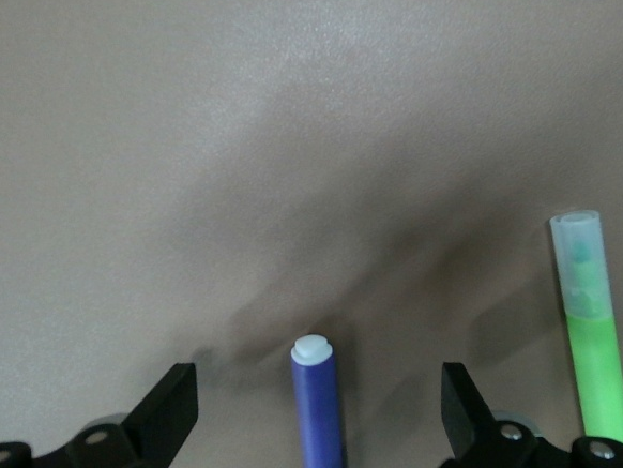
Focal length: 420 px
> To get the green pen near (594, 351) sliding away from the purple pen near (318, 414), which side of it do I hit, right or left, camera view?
left
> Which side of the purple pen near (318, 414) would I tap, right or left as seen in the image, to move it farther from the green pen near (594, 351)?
right
